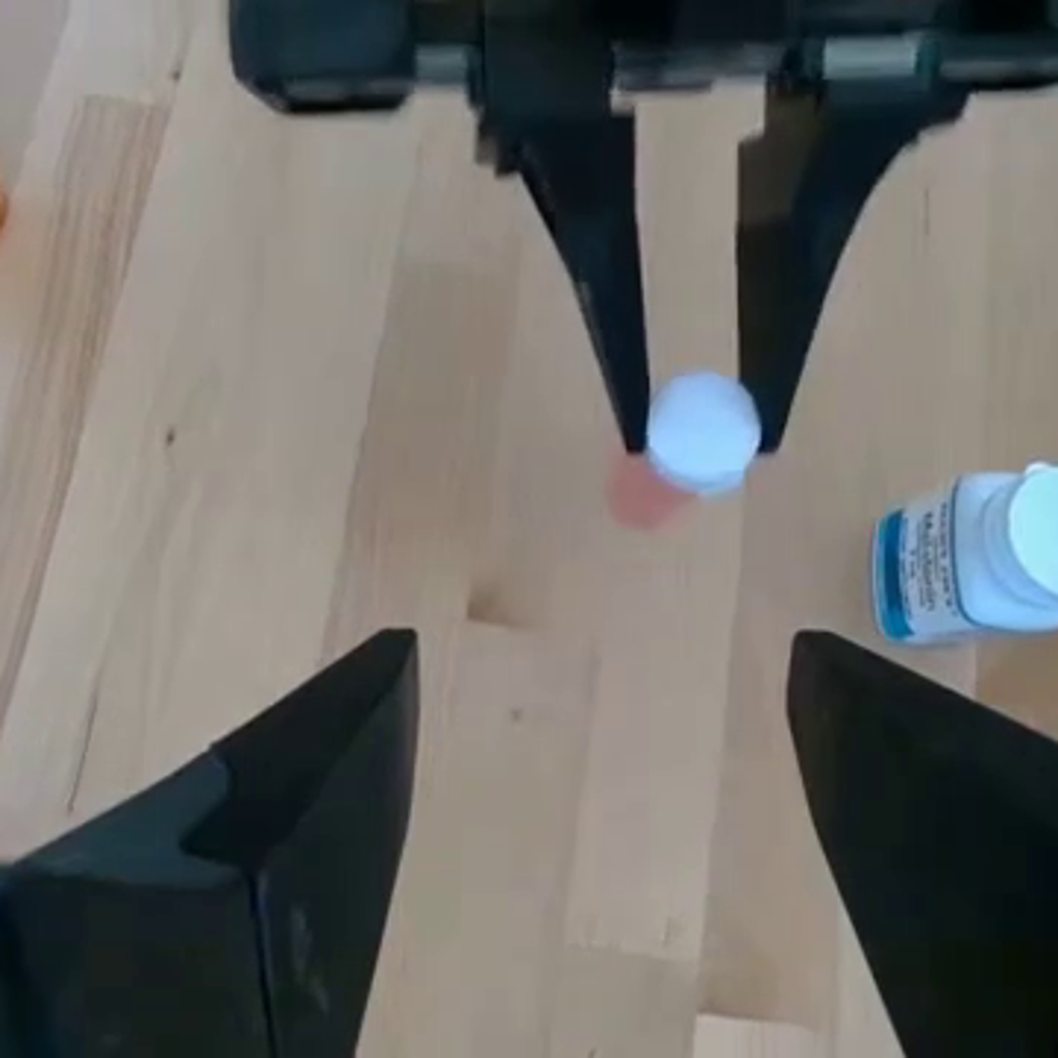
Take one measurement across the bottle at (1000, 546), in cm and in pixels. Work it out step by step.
Actual size ≈ 4.7 cm
Edge pixels: (993, 475), (1010, 630)
Size in pixels = √((1010 - 993)² + (630 - 475)²) = 156 px
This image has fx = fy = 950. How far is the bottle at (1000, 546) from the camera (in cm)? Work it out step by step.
Distance from the camera = focal length × actual size / size in pixels = 950 × 4.7 / 156 = 28.6 cm
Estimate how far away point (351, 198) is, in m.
0.360
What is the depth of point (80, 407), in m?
0.330
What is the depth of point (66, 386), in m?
0.331
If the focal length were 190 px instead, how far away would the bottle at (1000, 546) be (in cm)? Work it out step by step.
Distance from the camera = focal length × actual size / size in pixels = 190 × 4.7 / 156 = 5.7 cm
